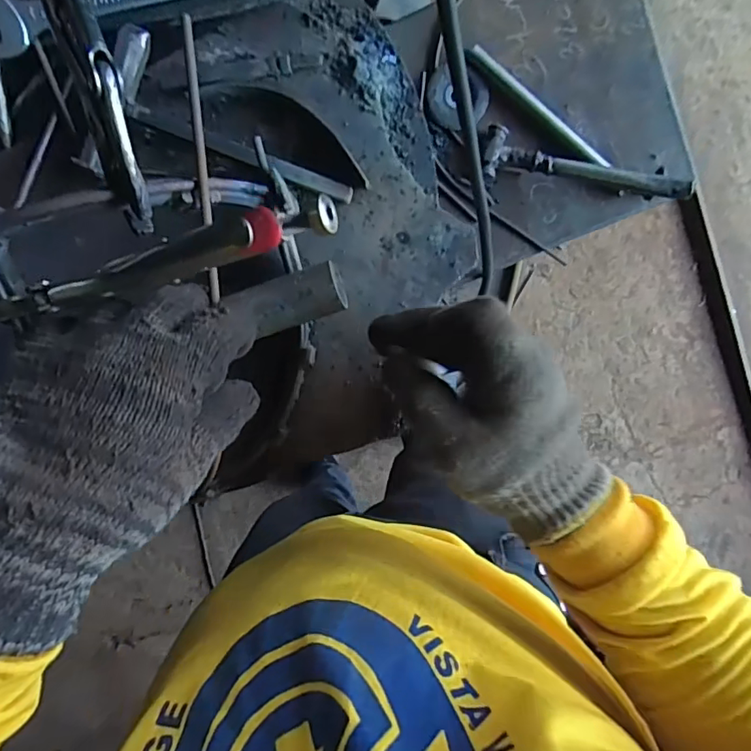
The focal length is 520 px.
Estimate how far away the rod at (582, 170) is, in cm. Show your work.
Endpoints: (483, 159), (693, 183)
Actual span: about 24.9 cm
Apparent span = sqrt((693 - 483)^2 + (183 - 159)^2) = 211 px
Depth = focal length * actual span / apparent span = 520 * 24.9 / 211 = 61.4 cm
